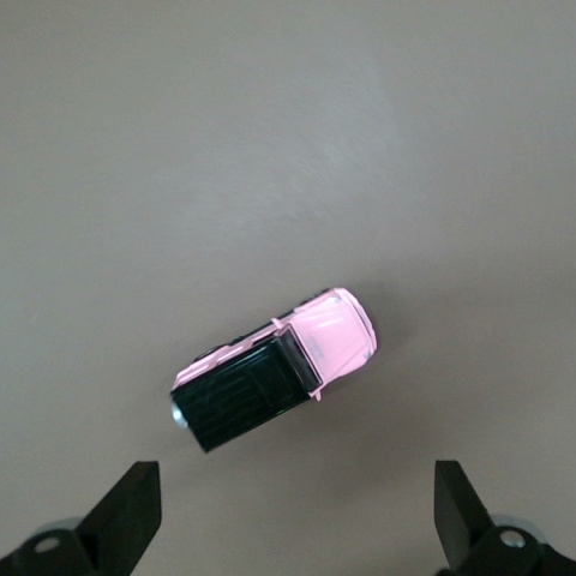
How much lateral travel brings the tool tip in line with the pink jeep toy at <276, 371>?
Just about 0.019 m left.

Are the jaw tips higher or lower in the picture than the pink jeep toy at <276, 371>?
In the picture, the jaw tips appear lower than the pink jeep toy at <276, 371>.

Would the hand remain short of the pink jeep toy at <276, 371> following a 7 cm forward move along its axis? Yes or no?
Yes

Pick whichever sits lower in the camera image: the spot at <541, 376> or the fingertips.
The fingertips are lower in the camera image.

